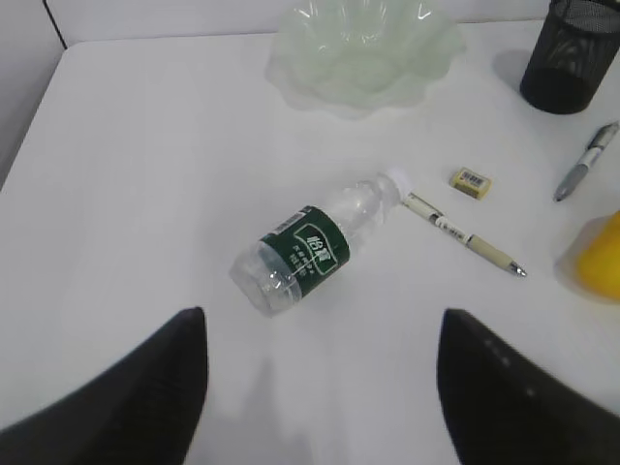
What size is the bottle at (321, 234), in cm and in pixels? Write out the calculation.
Real size ≈ 18.0 cm
Endpoints: (246, 295), (401, 171)
Size in pixels = √((401 - 246)² + (295 - 171)²) = 198 px
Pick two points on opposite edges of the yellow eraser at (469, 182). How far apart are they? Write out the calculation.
Real size ≈ 3.5 cm
Endpoints: (454, 175), (487, 191)
Size in pixels = √((487 - 454)² + (191 - 175)²) = 37 px
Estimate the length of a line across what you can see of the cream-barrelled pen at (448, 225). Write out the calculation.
Real size ≈ 12.5 cm
Endpoints: (406, 197), (525, 276)
Size in pixels = √((525 - 406)² + (276 - 197)²) = 143 px
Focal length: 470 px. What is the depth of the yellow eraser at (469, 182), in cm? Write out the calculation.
Distance = focal length × real size / size in pixels = 470 × 3.5 / 37 = 44.5 cm
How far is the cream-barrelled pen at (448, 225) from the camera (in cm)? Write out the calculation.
Distance = focal length × real size / size in pixels = 470 × 12.5 / 143 = 41.1 cm
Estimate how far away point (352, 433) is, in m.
0.339
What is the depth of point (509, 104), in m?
0.553
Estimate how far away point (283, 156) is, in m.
0.508
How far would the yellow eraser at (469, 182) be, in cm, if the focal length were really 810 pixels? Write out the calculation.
Distance = focal length × real size / size in pixels = 810 × 3.5 / 37 = 76.6 cm
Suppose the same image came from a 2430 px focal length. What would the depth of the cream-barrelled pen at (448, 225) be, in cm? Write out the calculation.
Distance = focal length × real size / size in pixels = 2430 × 12.5 / 143 = 212.4 cm
